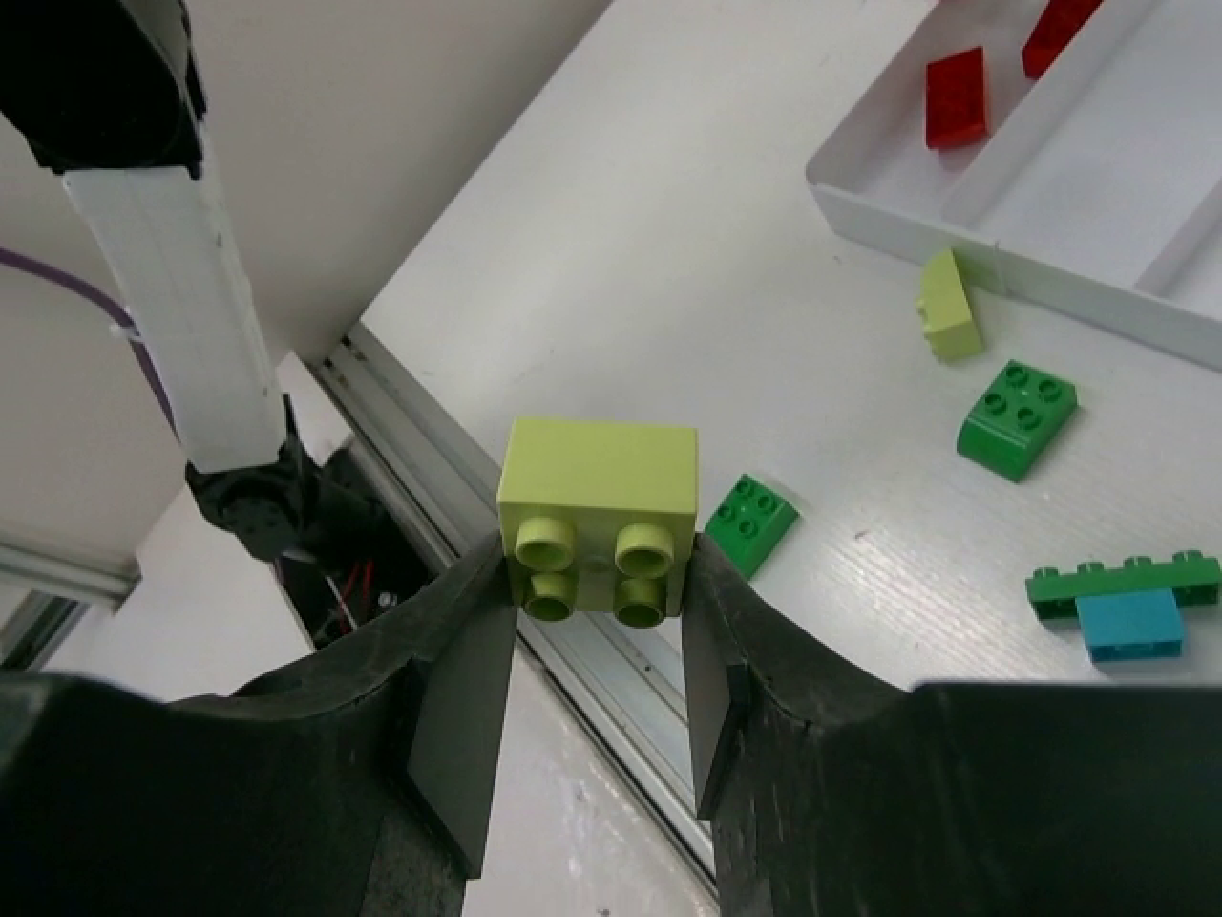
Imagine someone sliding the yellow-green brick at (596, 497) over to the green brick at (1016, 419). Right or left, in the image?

right

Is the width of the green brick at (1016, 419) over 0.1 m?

Nope.

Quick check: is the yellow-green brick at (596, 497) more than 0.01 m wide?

Yep.

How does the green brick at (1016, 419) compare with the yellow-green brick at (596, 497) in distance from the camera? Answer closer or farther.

farther

